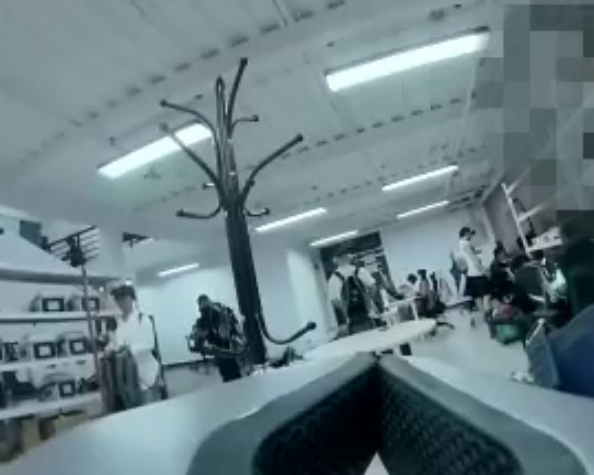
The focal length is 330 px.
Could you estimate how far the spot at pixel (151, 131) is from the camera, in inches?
121.5 in.

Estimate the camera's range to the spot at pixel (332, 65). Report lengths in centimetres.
249.4 cm.

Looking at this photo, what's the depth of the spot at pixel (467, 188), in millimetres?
3742 mm.

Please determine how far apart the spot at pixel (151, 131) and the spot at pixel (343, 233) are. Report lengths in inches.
100.0 in.

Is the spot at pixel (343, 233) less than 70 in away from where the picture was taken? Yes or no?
No.

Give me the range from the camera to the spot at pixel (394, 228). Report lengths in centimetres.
410.3 cm.

